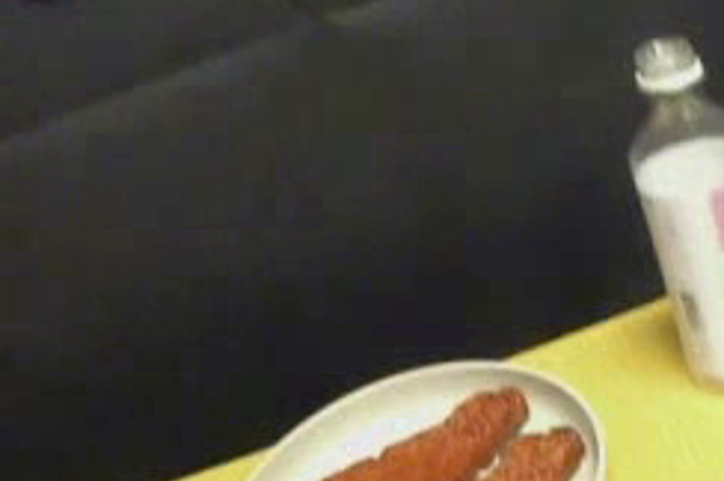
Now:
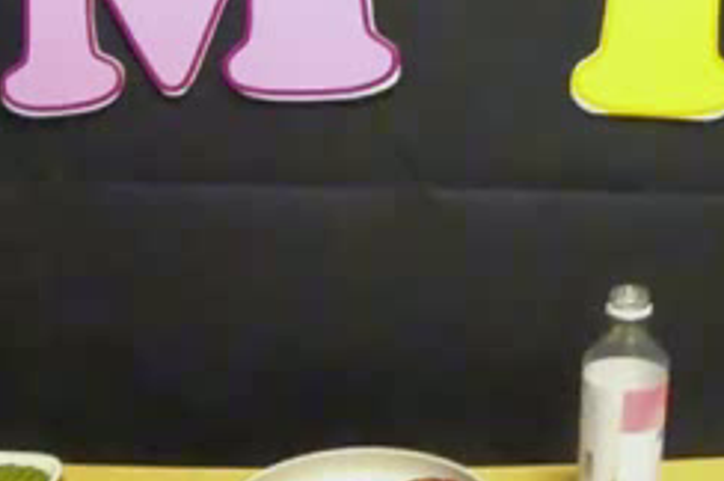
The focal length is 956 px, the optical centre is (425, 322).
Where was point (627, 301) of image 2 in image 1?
[661, 64]
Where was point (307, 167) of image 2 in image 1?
[161, 49]
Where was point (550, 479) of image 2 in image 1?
[635, 335]
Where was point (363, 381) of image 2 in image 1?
[351, 281]
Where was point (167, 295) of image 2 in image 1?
[65, 275]
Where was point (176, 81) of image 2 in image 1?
out of view
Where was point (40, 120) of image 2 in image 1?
out of view
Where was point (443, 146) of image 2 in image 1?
out of view
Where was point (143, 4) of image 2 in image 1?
out of view
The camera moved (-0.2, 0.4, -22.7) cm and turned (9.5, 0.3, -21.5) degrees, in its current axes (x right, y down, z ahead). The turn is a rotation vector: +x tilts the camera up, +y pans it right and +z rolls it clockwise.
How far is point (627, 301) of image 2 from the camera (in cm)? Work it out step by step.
Match in image 1: (661, 64)
Lens distortion: too large to triangulate
Estimated depth: about 63.3 cm
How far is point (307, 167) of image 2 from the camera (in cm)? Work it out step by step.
Match in image 1: (161, 49)
Lens distortion: too large to triangulate
Estimated depth: about 82.8 cm
